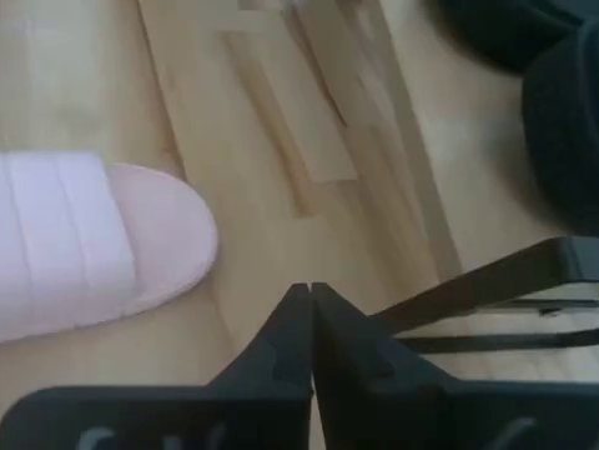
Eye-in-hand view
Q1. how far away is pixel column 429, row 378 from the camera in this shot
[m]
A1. around 0.060 m

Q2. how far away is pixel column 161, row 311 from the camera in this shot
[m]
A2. around 0.231 m

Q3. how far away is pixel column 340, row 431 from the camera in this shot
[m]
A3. around 0.074 m

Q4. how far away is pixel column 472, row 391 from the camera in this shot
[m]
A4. around 0.036 m

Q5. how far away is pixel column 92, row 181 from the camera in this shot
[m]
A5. around 0.211 m

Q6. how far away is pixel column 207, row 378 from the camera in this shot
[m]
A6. around 0.221 m

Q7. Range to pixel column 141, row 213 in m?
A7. around 0.229 m

